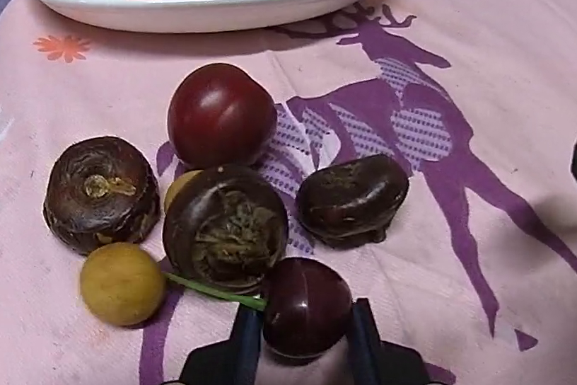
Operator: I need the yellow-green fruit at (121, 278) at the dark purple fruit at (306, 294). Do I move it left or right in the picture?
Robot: right
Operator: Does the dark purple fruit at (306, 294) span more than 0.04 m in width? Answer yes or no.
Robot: No
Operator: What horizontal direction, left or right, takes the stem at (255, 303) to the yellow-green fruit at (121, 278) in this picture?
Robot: left
